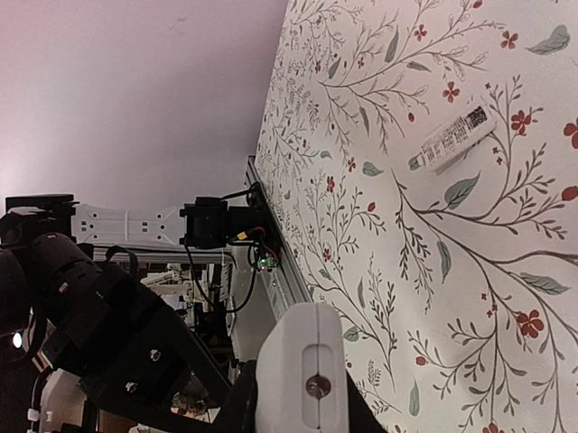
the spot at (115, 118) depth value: 57.7 centimeters
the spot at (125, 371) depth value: 11.9 centimeters
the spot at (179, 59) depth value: 55.0 centimeters
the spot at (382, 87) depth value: 24.4 centimeters
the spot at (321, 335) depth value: 6.6 centimeters
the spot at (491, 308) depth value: 14.1 centimeters
